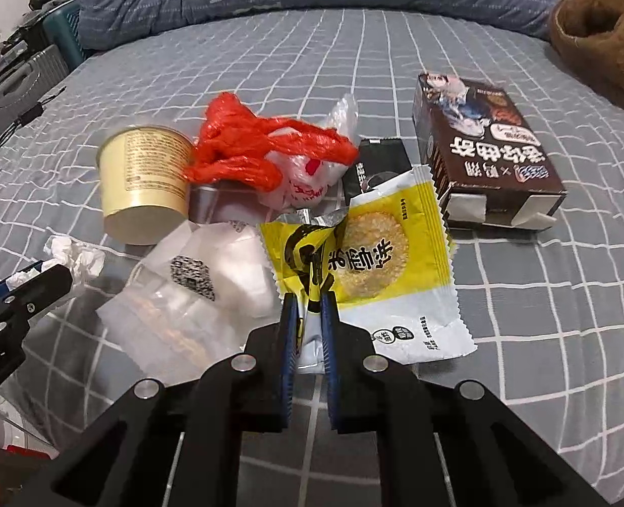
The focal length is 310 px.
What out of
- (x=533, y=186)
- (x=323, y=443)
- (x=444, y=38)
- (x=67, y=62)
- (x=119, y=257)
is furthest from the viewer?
(x=67, y=62)

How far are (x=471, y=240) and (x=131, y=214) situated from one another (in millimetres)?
229

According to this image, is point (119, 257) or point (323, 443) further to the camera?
point (119, 257)

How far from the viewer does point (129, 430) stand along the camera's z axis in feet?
0.168

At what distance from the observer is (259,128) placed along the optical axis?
0.567 feet

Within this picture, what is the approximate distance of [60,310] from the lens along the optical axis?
183 mm

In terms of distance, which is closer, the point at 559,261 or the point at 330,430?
the point at 330,430

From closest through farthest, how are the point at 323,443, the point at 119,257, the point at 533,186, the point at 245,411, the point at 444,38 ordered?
the point at 245,411, the point at 323,443, the point at 533,186, the point at 119,257, the point at 444,38

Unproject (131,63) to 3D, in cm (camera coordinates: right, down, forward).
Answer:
(-43.1, -43.9, 54.5)

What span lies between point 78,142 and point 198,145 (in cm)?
30.0

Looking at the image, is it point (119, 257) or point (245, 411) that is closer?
point (245, 411)

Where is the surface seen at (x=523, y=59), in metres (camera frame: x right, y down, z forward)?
(0.415, -0.364, 0.409)

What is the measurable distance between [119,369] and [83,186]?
0.710 ft

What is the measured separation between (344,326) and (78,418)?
7.71 inches

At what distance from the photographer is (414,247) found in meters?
0.123

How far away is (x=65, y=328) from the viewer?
0.175m

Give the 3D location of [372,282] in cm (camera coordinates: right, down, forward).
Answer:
(2.6, 1.3, 13.0)

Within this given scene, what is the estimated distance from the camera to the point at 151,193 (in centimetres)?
17.9

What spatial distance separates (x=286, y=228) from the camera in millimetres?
121

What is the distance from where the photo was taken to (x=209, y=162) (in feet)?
0.617

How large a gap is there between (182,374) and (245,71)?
1.371ft

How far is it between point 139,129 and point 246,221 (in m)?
0.105

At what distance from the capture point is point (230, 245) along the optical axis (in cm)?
17.1
